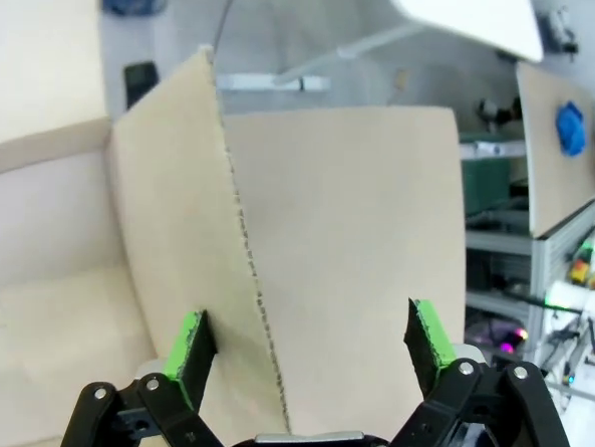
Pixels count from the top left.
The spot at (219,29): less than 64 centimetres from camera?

Nope.

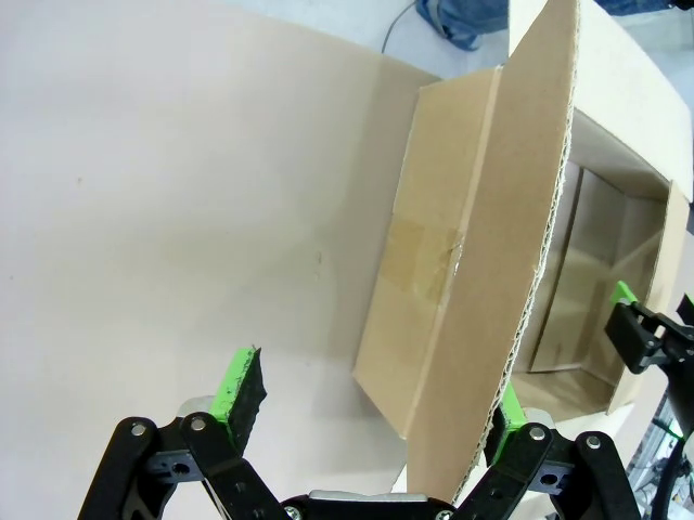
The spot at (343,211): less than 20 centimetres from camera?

Nope.

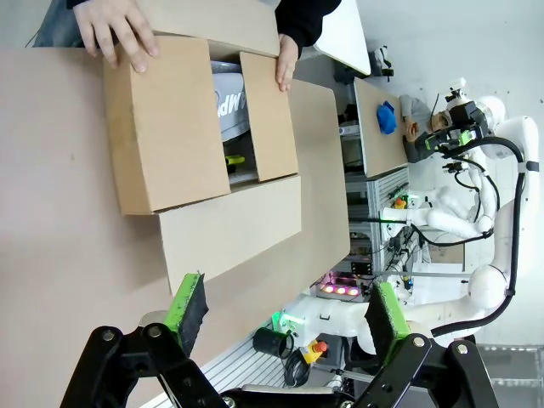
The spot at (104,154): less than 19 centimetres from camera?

Nope.

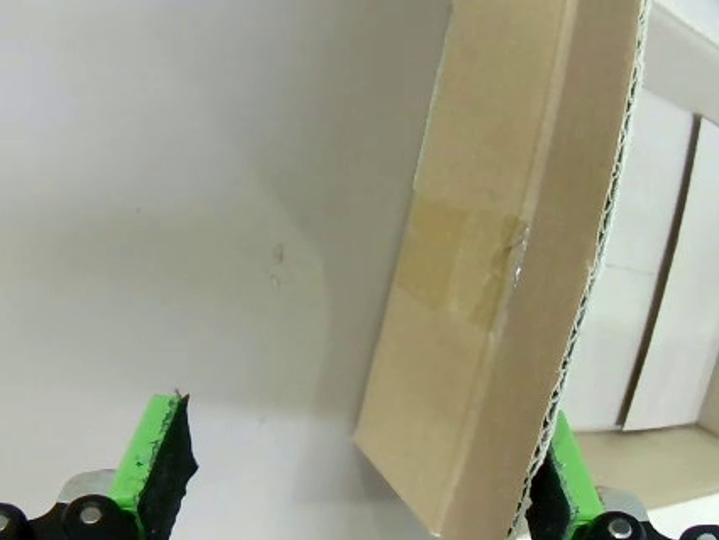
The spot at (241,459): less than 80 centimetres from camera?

Yep.

